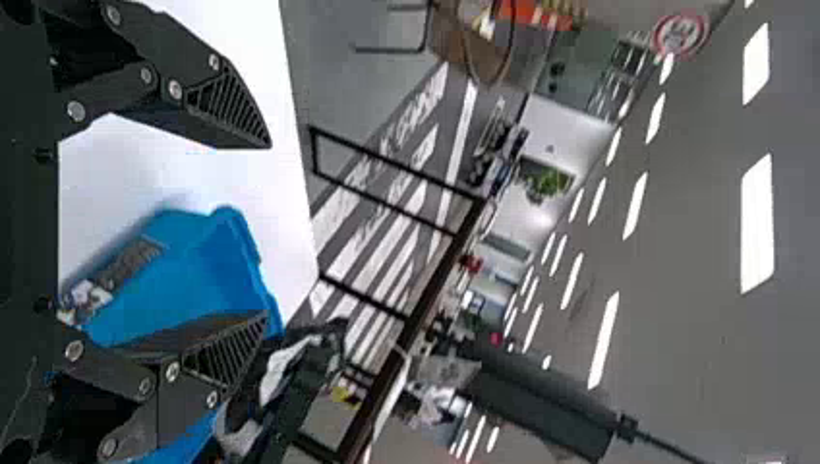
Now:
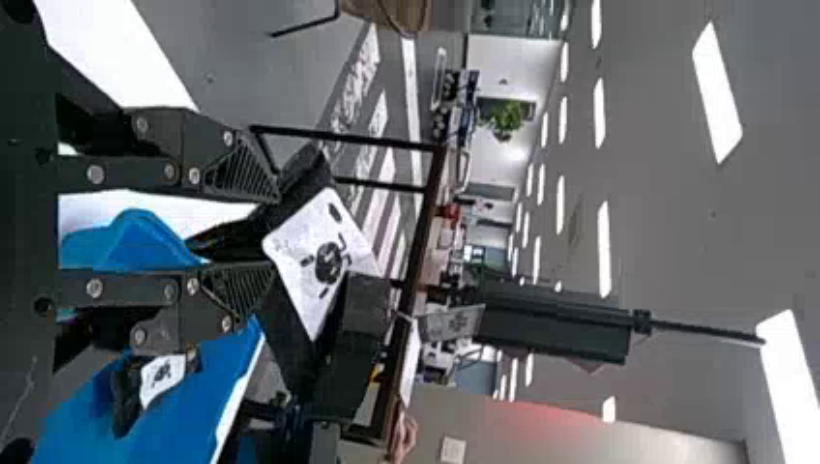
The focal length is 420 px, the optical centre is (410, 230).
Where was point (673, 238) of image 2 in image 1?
[676, 352]
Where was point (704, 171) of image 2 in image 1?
[725, 296]
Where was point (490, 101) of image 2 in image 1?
[532, 163]
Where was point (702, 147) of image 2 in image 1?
[729, 272]
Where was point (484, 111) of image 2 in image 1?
[524, 169]
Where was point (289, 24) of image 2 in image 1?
[374, 44]
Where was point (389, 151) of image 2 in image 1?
[423, 183]
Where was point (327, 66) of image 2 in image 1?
[394, 90]
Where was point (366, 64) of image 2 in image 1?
[429, 97]
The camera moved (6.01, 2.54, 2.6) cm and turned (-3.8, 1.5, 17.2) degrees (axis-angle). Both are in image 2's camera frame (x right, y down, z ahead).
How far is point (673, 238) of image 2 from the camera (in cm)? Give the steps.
Match in image 1: (676, 352)
Lens distortion: small
Corrected for the turn = (676, 352) rotated by (3.8, -1.5, -17.2) degrees = (678, 241)
Disparity in x = 678 − 673 = 5 px, too small to triangulate
Depth by eye ≈ 347.2 cm
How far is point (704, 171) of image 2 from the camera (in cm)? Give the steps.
Match in image 1: (725, 296)
Lens distortion: small
Corrected for the turn = (725, 296) rotated by (3.8, -1.5, -17.2) degrees = (709, 175)
Disparity in x = 709 − 704 = 5 px, too small to triangulate
Depth by eye ≈ 315.9 cm
